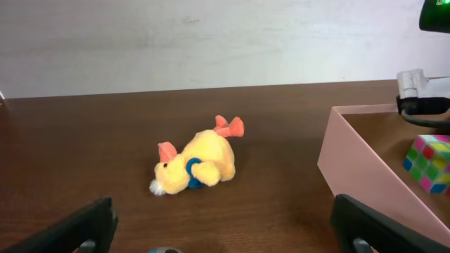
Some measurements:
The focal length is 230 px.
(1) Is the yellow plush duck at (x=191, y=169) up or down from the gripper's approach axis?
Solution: Go down.
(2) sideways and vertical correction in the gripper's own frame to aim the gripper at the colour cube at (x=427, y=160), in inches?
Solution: Move 10.5 inches to the right and 3.9 inches down.
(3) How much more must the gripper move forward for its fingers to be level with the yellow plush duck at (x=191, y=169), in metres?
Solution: 0.173 metres or so.
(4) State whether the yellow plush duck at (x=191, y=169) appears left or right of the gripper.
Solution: The yellow plush duck at (x=191, y=169)? left.
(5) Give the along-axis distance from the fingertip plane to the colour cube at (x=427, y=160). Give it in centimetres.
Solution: About 18.0 centimetres.
